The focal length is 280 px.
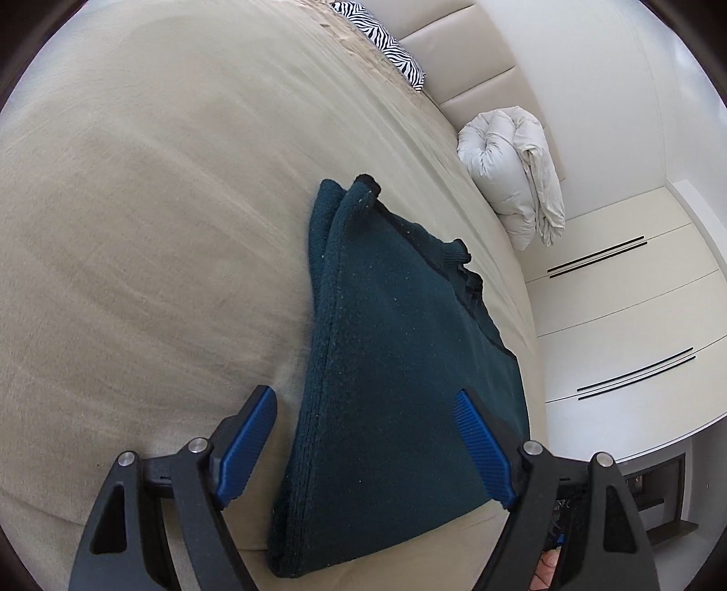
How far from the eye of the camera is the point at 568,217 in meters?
1.94

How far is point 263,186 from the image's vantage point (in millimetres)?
146

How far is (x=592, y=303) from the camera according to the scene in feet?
5.21

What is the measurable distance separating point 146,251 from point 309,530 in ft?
0.47

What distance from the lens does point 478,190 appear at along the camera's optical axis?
109.3 centimetres

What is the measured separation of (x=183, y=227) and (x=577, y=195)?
2676 mm

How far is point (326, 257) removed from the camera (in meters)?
0.17

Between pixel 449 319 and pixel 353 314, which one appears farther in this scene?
pixel 449 319

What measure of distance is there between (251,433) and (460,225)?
0.55 metres

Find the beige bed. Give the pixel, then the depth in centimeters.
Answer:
(150, 218), 8.8 centimeters

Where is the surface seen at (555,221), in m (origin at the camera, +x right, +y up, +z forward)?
(0.952, 0.464, 1.097)

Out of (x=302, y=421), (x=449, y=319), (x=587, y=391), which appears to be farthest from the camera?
(x=587, y=391)

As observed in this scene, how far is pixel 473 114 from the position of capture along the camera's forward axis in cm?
125.3

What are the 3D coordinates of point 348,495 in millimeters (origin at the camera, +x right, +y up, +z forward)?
(-9, -95, 125)

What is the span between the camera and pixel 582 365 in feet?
4.87

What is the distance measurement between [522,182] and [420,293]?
115.8 cm

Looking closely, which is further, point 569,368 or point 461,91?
point 569,368

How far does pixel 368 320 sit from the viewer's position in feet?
0.57
